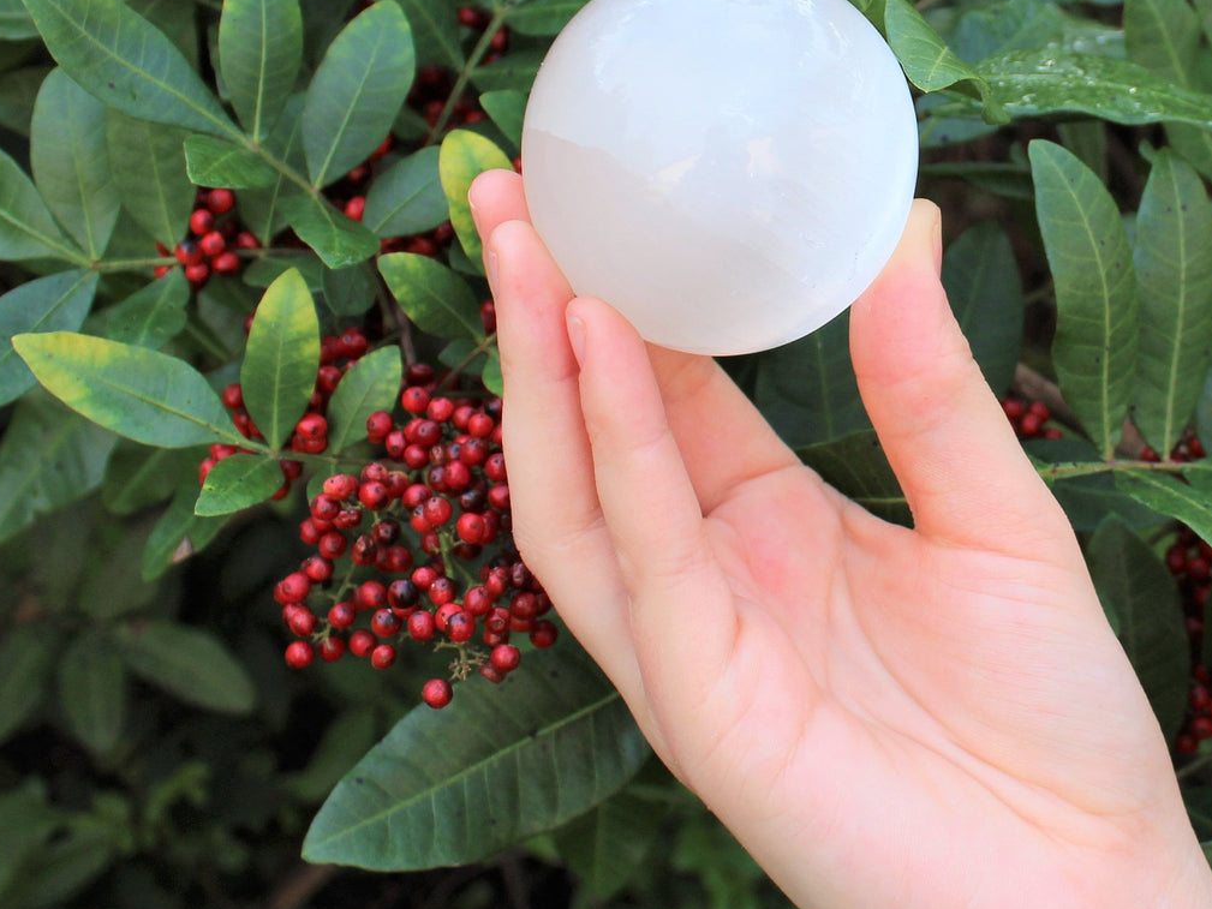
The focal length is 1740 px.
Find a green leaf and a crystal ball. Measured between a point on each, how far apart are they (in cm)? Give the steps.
Green leaf: pixel (482, 771), depth ≈ 32.8 cm
Crystal ball: pixel (720, 154), depth ≈ 27.2 cm
Offset across the image ≈ 12.1 cm
Depth offset = 32.8 - 27.2 = 5.6 cm
Straight-line distance = √(offset across the image² + depth offset²) = √(12.1² + 5.6²) = 13.3 cm
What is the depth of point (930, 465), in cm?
30.6
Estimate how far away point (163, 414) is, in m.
0.313
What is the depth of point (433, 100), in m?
0.378
